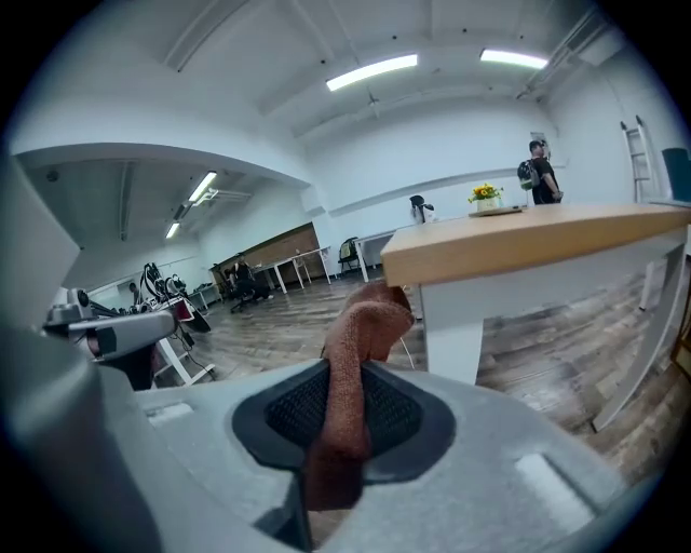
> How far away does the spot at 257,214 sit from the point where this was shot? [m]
About 3.824m.
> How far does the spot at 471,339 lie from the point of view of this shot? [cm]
Roughly 11.0cm.
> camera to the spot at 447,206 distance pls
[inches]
The camera is 103.1in from the spot at 447,206.
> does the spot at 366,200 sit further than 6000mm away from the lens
nope
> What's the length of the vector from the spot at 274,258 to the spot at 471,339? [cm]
About 460.6cm, straight-line.
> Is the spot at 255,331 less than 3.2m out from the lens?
yep
